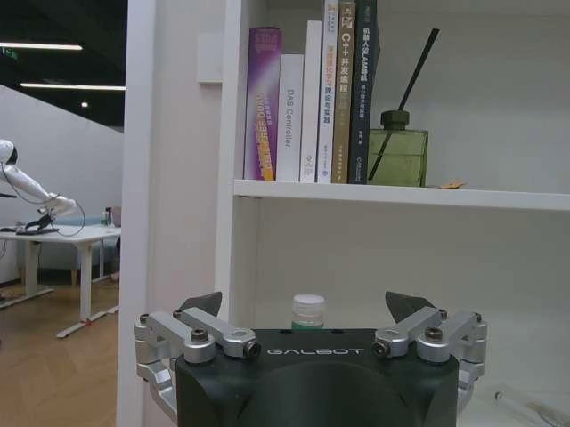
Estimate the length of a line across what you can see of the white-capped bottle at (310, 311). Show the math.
Real size ≈ 3.8 cm
Opposite edges: (292, 311), (323, 311)
Apparent size = 323 - 292 = 31 px
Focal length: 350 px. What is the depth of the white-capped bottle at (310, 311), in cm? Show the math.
Distance from the camera = focal length · real size / apparent size = 350 · 3.8 / 31 = 42.9 cm
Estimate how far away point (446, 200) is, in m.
0.394
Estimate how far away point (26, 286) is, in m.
3.173
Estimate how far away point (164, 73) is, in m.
0.647
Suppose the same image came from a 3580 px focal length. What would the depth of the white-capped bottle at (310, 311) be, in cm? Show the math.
Distance from the camera = focal length · real size / apparent size = 3580 · 3.8 / 31 = 438.8 cm
